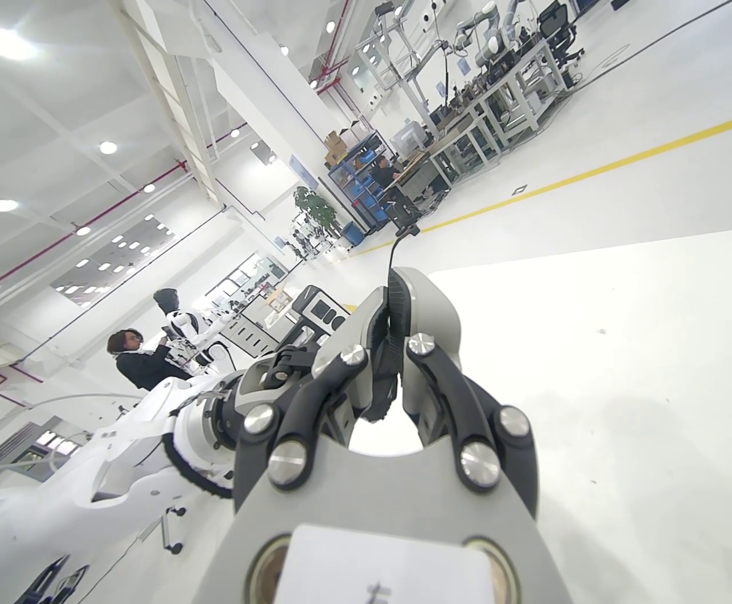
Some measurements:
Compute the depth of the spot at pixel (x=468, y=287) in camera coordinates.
Depth: 62.6 cm.

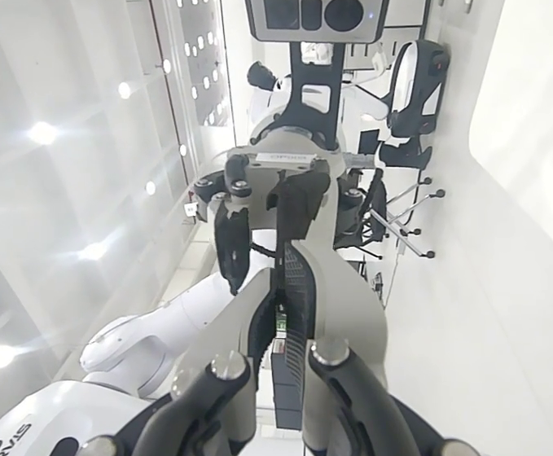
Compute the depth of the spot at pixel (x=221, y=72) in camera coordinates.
Depth: 723.2 cm.

